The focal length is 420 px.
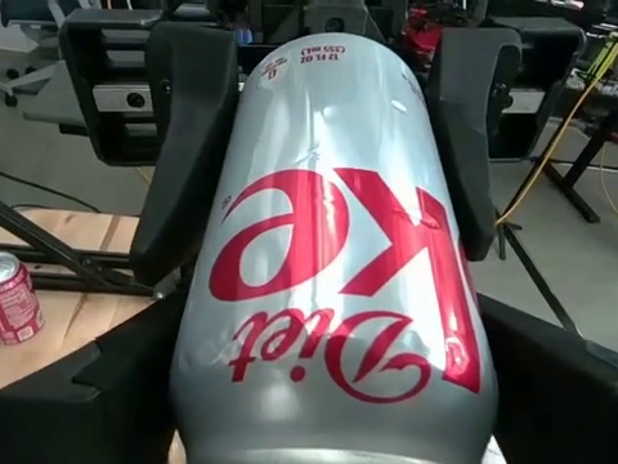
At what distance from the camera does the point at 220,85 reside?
11.1 cm

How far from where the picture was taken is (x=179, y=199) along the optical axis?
98 mm

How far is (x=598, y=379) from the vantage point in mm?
63

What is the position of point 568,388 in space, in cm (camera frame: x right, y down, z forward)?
(4.1, 2.5, 6.7)

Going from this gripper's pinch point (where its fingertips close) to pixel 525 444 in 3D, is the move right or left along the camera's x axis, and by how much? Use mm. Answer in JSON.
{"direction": "right", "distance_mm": 33}

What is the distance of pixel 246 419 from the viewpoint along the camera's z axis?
0.06 metres

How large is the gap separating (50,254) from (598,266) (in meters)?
2.75

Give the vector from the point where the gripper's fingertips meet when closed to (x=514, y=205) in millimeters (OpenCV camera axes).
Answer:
(1243, -180, 2463)

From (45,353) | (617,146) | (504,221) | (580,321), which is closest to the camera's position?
(45,353)

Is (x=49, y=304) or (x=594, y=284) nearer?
(x=49, y=304)

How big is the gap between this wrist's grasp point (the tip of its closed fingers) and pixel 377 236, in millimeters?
39

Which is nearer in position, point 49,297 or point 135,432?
point 135,432

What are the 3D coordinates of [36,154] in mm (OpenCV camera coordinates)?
(-1482, -424, 2187)

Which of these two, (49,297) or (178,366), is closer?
(178,366)

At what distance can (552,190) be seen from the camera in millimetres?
3024

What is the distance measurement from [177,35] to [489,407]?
12.1 centimetres

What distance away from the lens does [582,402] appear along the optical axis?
0.212 ft

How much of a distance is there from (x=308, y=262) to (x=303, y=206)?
1.2 centimetres

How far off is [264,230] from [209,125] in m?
0.04

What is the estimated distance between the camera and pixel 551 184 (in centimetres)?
307.1

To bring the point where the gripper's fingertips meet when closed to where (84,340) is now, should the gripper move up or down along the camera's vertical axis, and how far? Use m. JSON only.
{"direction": "down", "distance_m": 0.135}

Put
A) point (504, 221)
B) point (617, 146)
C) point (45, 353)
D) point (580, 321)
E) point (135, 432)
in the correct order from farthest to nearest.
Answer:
point (617, 146) > point (504, 221) > point (580, 321) > point (45, 353) > point (135, 432)

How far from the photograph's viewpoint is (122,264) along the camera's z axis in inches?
26.24

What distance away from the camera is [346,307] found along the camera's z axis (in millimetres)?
68

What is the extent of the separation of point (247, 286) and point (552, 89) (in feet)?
0.54

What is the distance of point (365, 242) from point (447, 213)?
0.02 meters

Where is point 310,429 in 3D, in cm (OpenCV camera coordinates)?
(0.0, 2.9, 6.2)
